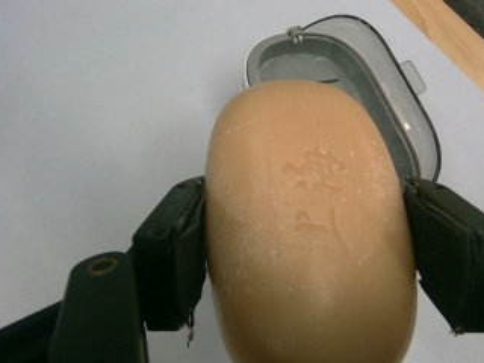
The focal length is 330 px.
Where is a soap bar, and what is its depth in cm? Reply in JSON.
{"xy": [309, 250], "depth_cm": 7.2}
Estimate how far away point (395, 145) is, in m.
0.191
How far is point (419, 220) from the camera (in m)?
0.085
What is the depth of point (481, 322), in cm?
7.2
